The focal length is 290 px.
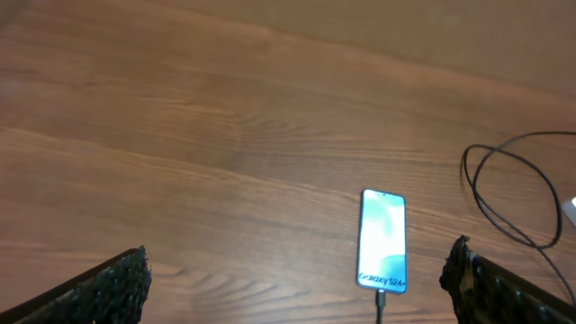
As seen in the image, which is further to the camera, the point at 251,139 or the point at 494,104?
the point at 494,104

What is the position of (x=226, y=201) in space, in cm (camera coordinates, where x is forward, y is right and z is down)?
(46.4, -9.9, 6.1)

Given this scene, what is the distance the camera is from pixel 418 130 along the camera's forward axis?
588mm

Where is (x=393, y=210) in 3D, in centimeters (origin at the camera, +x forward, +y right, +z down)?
(49.0, 17.6, 8.0)

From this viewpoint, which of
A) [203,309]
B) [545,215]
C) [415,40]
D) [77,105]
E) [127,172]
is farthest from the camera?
[415,40]

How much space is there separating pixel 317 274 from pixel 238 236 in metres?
0.129

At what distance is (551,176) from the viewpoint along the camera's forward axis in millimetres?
584

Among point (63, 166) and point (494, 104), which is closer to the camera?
point (63, 166)

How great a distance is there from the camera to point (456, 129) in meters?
0.606

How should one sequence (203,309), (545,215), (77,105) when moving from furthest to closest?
(545,215) → (77,105) → (203,309)

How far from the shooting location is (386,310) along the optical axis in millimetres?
422

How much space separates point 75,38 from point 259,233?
534 mm

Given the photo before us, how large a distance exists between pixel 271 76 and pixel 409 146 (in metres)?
0.309

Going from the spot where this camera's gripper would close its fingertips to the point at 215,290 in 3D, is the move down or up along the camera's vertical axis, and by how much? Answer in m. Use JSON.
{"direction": "down", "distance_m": 0.143}

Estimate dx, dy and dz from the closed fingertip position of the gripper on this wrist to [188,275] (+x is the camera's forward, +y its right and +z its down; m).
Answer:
(0.310, -0.139, 0.124)

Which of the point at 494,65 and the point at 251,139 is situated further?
the point at 494,65

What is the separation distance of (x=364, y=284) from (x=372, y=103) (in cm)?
35.4

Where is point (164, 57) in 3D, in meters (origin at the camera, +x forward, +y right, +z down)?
(0.583, -0.249, -0.211)

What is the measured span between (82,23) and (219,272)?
22.67 inches

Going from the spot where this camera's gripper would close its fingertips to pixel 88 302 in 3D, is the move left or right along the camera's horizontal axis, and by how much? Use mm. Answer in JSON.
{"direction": "left", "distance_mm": 45}

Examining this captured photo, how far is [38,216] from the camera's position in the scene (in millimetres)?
413

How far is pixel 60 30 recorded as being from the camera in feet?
1.896

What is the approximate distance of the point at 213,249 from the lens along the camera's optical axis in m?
0.427

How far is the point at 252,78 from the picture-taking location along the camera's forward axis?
58.9 centimetres

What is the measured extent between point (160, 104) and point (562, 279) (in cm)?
75.4

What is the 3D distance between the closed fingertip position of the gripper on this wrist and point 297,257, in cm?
36.0

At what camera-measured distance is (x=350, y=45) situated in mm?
674
